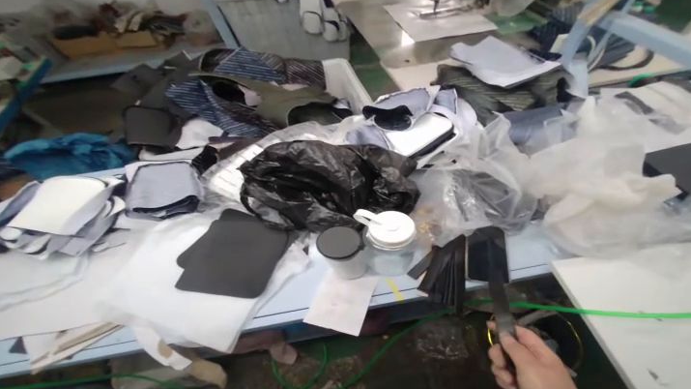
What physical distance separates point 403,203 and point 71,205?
66.2 centimetres

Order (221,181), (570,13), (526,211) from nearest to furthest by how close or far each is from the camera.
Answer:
1. (526,211)
2. (221,181)
3. (570,13)

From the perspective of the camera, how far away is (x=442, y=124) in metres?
0.573

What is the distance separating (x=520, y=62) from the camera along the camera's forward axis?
602 millimetres

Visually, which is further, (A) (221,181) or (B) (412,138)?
(A) (221,181)

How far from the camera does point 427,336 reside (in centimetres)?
111.8

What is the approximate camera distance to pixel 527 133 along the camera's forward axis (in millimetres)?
619

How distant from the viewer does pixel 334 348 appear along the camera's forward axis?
44.84 inches

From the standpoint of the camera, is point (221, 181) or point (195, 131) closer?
point (221, 181)

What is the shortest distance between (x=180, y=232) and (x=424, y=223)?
52.8 centimetres

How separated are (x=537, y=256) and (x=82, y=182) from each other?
3.129 ft

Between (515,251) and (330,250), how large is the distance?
39.2 centimetres

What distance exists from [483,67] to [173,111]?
89.9 centimetres

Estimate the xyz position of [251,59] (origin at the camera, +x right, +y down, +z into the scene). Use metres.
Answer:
(-0.322, -0.623, 1.102)

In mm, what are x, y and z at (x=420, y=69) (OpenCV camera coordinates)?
(245, -538, 998)

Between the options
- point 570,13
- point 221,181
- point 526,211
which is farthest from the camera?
point 570,13

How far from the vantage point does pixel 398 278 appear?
0.573m

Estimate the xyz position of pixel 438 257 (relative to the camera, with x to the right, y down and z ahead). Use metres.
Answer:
(0.183, 0.164, 0.587)

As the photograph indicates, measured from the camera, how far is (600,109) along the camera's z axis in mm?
733

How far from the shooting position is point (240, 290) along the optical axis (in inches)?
23.03

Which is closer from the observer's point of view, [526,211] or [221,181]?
[526,211]

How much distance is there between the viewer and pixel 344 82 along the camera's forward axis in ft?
3.833

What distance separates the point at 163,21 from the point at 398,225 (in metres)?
3.561
